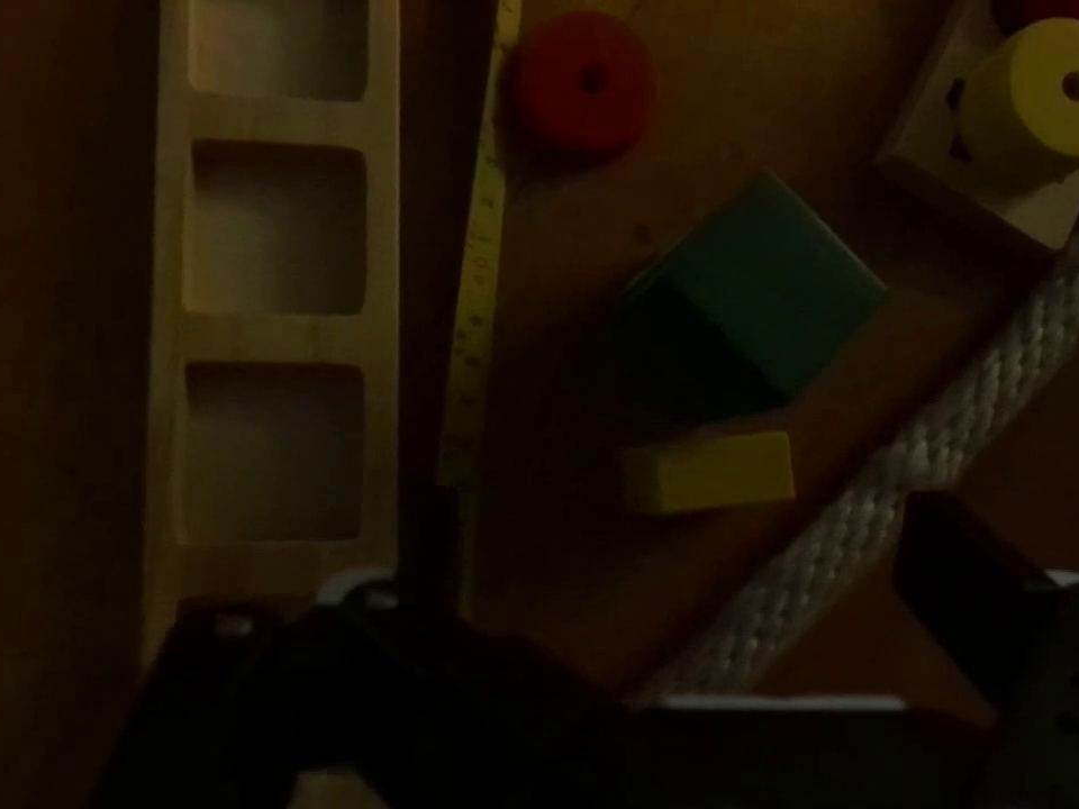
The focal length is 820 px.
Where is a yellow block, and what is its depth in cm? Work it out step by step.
Position in the image: (710, 471)
Opposite edges: (622, 483), (791, 463)
Size in the image = √((791 − 622)² + (483 − 463)²) = 170 px
Real size ≈ 3.9 cm
Distance from the camera = focal length × real size / size in the image = 820 × 3.9 / 170 = 18.8 cm
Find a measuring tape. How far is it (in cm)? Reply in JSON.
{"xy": [473, 281], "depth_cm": 20.2}
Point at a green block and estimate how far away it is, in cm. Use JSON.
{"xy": [760, 293], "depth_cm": 15.1}
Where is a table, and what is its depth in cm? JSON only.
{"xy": [20, 337], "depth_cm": 18.8}
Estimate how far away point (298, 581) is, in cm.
18.1
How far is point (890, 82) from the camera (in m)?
0.23
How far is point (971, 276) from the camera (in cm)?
22.9
